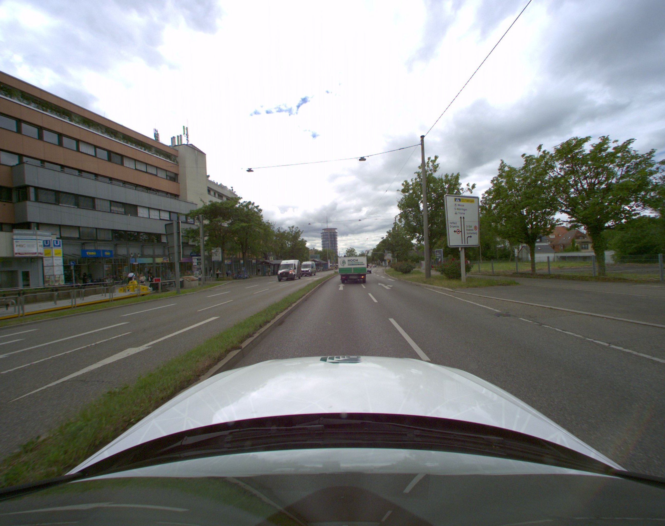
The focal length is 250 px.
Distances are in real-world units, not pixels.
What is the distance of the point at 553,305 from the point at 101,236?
4458cm

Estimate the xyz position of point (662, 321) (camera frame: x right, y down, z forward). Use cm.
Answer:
(698, 127, 534)

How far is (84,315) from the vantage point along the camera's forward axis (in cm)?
1105

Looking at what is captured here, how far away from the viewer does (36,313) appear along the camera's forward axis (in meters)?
11.5

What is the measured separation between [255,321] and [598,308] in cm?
910

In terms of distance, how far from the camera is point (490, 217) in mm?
17962

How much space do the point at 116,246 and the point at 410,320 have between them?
4143 centimetres

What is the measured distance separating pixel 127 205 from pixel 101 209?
135 inches

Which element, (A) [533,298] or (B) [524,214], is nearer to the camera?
(A) [533,298]

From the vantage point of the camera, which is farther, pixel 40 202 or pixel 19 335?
pixel 40 202

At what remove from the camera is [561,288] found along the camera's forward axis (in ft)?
34.6

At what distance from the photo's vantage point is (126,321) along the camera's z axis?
8.31 metres

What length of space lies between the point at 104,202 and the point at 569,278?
47.9 metres

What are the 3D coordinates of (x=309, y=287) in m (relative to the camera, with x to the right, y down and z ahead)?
(-1.60, 1.50, 14.44)

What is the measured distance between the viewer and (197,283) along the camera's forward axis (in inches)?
1036

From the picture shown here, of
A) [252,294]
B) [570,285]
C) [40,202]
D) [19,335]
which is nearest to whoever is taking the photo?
[19,335]

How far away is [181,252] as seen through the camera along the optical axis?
18691 mm

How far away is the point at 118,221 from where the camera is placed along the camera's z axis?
33.8 m

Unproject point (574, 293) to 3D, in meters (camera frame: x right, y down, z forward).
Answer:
(8.82, 1.17, 9.23)

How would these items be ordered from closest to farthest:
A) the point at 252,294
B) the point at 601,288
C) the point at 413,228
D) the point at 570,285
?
the point at 601,288 → the point at 570,285 → the point at 252,294 → the point at 413,228

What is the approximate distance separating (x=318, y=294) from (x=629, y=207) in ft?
53.6

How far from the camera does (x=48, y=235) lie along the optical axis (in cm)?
2360

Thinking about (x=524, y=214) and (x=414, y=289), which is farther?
(x=524, y=214)
